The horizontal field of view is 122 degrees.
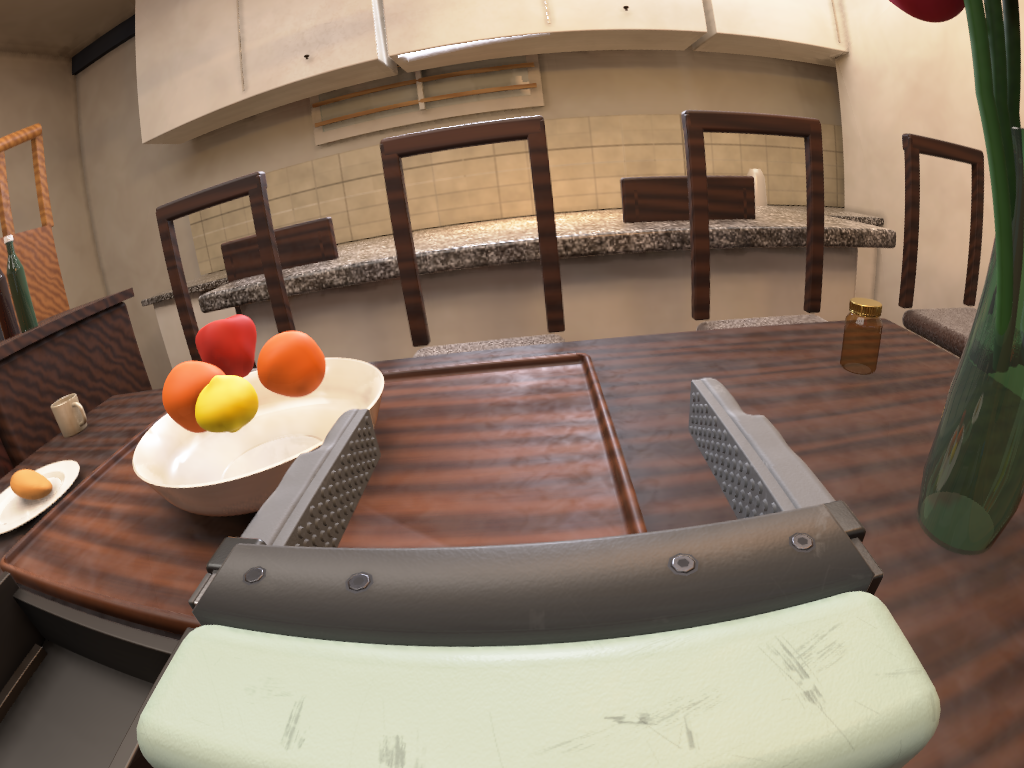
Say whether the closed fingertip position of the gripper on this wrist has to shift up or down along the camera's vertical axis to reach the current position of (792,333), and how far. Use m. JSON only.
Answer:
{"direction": "up", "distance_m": 0.117}

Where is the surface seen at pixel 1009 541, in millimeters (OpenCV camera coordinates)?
(509, 161, 282)

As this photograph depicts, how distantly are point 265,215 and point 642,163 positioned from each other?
2.138 meters

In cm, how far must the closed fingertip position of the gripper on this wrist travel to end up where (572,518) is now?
31.7

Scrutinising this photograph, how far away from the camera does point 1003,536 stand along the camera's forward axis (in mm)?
291

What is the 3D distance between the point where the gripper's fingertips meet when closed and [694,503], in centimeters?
36.7

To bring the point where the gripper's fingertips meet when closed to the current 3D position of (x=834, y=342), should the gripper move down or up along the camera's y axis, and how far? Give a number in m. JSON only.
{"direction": "up", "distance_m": 0.095}

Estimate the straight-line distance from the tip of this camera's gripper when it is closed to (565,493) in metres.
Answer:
0.347

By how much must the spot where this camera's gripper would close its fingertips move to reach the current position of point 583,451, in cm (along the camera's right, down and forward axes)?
(7.8, 6.8, 39.9)

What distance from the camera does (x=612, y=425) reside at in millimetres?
580

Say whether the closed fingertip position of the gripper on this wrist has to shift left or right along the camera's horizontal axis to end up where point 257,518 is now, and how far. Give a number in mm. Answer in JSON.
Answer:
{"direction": "left", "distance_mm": 71}

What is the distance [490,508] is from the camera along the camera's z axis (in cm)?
48.2

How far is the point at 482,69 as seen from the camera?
2.320 m

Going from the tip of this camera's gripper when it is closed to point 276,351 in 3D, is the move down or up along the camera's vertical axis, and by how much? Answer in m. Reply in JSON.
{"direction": "up", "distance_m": 0.051}

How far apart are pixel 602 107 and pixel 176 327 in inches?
110.65

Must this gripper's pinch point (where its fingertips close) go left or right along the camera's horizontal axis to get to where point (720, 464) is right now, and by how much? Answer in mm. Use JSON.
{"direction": "right", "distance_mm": 54}

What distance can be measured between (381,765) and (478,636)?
0.074 ft

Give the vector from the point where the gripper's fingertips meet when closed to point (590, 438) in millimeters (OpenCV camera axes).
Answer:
(91, 55, 424)

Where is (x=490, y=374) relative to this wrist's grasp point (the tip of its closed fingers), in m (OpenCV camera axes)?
(-0.043, -0.029, 0.657)

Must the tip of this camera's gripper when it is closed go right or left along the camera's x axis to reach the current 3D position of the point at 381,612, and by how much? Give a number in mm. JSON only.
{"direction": "left", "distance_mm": 25}
